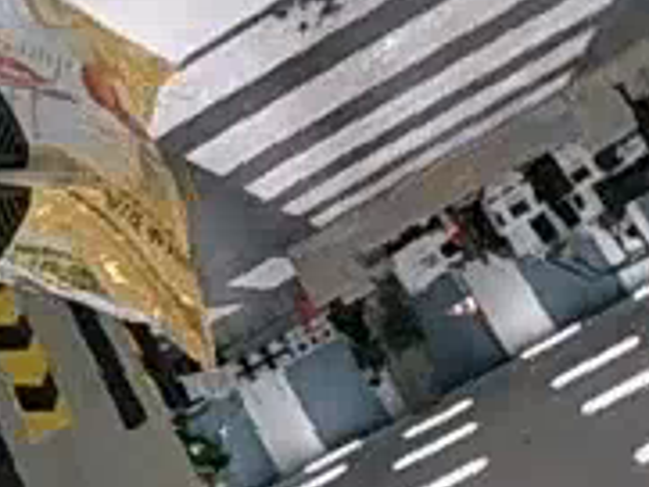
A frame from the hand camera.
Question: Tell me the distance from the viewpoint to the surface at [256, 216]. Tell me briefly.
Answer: Somewhere near 484 cm.

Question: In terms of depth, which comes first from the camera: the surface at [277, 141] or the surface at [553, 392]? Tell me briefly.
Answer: It's the surface at [277, 141].

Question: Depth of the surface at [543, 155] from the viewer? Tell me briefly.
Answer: About 893 cm from the camera.

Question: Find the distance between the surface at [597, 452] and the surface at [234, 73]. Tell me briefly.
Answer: They're about 521 cm apart.

